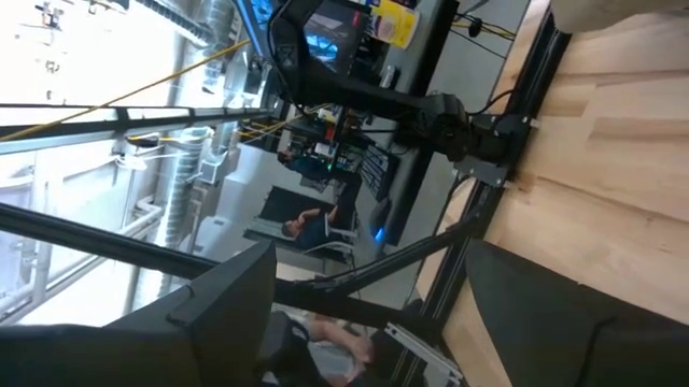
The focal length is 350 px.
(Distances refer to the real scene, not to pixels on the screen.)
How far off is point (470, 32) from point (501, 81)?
1.995ft

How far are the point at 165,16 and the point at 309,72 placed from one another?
3.62 metres

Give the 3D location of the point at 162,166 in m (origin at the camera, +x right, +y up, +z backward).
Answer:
(-2.372, 0.400, -4.590)

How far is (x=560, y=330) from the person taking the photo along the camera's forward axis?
0.07 metres

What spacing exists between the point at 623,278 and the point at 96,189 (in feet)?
13.27

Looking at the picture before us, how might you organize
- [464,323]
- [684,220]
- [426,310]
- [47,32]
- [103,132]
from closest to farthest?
[684,220] < [464,323] < [426,310] < [103,132] < [47,32]

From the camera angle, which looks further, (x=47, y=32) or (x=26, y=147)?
(x=47, y=32)

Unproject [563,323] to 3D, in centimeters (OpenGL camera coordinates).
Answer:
(4.3, -2.5, -6.7)

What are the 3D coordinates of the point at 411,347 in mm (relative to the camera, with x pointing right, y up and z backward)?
(126, -272, -621)

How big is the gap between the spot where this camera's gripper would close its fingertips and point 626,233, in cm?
38.5

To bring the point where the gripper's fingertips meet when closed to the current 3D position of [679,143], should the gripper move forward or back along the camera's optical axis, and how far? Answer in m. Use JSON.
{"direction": "forward", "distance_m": 0.229}

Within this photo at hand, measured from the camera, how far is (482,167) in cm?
63.6

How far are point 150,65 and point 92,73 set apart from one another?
0.79 meters

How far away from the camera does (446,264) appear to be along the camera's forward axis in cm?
68.1

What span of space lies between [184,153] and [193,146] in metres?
0.15

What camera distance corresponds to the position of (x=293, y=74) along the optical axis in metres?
0.53

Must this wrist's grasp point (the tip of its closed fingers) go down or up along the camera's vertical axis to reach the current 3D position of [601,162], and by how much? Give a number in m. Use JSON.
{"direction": "up", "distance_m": 0.059}

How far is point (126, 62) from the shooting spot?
310.6 centimetres

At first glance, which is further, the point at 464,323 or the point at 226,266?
the point at 464,323

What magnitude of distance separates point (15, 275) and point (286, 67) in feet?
10.66

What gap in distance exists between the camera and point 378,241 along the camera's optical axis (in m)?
1.01

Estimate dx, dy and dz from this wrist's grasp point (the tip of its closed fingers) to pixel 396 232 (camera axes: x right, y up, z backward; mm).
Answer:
(146, -85, -880)

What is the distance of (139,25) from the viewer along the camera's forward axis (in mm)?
3135

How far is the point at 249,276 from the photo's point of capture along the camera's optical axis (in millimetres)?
80

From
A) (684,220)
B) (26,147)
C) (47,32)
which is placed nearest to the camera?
(684,220)

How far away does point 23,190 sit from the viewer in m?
2.45

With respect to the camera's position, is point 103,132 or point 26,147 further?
point 103,132
